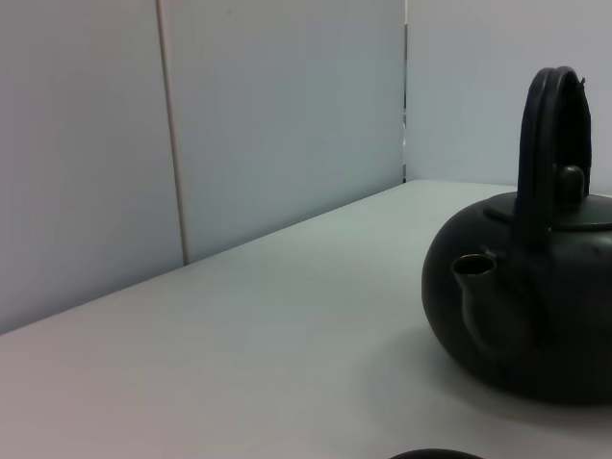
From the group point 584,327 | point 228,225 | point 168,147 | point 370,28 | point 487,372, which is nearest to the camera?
point 584,327

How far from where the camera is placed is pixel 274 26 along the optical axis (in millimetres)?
559

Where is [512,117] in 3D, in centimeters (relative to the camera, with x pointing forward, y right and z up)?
(71.5, 24.8, 13.5)

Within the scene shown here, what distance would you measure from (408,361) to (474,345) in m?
0.06

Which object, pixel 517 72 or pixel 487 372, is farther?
pixel 517 72

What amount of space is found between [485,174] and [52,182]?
53.3 cm

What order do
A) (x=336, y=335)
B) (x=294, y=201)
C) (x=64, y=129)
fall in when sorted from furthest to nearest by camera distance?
1. (x=294, y=201)
2. (x=64, y=129)
3. (x=336, y=335)

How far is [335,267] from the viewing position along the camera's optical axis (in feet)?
1.59

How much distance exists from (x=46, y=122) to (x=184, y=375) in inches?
7.85

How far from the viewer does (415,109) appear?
0.78 metres

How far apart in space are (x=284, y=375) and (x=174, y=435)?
2.77 inches

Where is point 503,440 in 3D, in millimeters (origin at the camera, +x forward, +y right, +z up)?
(264, 88, -94)

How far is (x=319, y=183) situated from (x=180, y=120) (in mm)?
209

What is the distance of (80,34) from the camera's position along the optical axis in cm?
40.6

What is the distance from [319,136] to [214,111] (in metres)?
0.16

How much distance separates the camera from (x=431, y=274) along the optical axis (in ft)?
1.03

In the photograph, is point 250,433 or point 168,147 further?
point 168,147

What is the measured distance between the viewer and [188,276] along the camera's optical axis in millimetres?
482

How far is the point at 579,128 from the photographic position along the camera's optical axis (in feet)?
1.04

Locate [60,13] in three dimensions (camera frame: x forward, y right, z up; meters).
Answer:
(0.392, -0.164, 0.144)

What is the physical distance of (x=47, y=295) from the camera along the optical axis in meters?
0.42

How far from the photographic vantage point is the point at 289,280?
46.4cm

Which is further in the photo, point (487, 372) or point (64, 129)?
point (64, 129)
